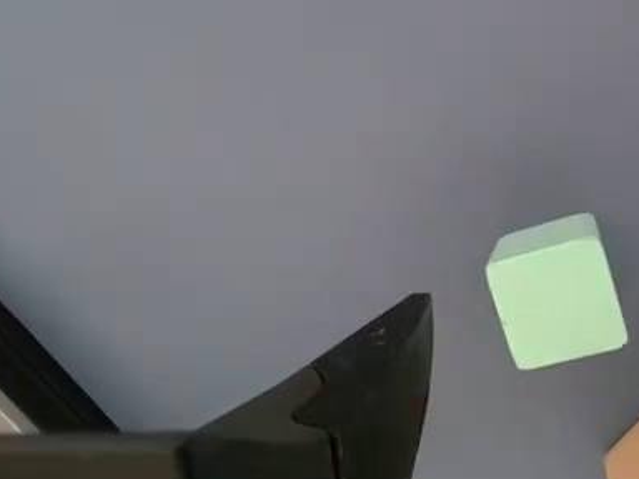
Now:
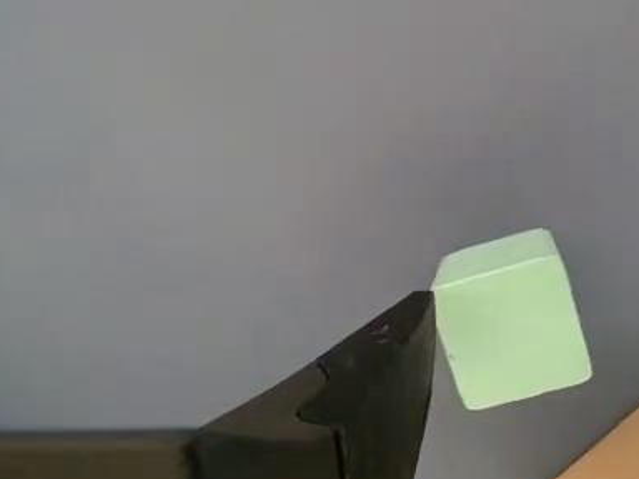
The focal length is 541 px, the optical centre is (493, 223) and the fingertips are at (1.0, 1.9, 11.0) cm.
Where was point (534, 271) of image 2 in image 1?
[577, 251]
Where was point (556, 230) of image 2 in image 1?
[598, 214]
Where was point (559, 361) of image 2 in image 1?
[597, 330]
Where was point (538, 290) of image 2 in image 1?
[579, 268]
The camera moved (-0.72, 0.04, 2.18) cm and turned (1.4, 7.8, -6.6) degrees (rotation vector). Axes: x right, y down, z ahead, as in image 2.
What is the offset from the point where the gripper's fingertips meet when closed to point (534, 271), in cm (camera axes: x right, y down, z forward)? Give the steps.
In image 1: (577, 251)
Lens distortion: small
Corrected for the turn = (577, 251) rotated by (-1.4, -7.8, 6.6) degrees = (498, 269)
Shift in x = 498 - 534 = -36 px
Pixels from centre = 498 - 493 = 5 px
Depth = (focal length * move right - pixels from centre * move ahead) / shift = (541 * (-0.72) - 5 * 2.18) / (-36) = (-389.52 - 10.9) / (-36) = -400.42 / (-36) = 11.1 cm
Right of the camera = (x - centre x) * depth / focal length = (534 - 493) * 11.1 / 541 = 0.8 cm
Down from the camera = (y - centre y) * depth / focal length = (271 - 223) * 11.1 / 541 = 1.0 cm
From the fingertips = (right, down, depth) - fingertips = (0.8, 1.0, 11.1) - (1.0, 1.9, 11.0) = (-0.2, -0.9, 0.1) cm
Between the fingers? yes
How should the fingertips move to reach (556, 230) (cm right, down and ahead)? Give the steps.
In image 1: (598, 214)
Lens distortion: small
Corrected for the turn = (598, 214) rotated by (-1.4, -7.8, 6.6) degrees = (523, 235)
Shift in x = 523 - 556 = -33 px
Pixels from centre = 523 - 493 = 30 px
Depth = (focal length * move right - pixels from centre * move ahead) / shift = (541 * (-0.72) - 30 * 2.18) / (-33) = (-389.52 - 65.4) / (-33) = -454.92 / (-33) = 13.8 cm
Right of the camera = (x - centre x) * depth / focal length = (556 - 493) * 13.8 / 541 = 1.6 cm
Down from the camera = (y - centre y) * depth / focal length = (230 - 223) * 13.8 / 541 = 0.2 cm
From the fingertips = (right, down, depth) - fingertips = (1.6, 0.2, 13.8) - (1.0, 1.9, 11.0) = (0.6, -1.7, 2.8) cm
Between the fingers? no
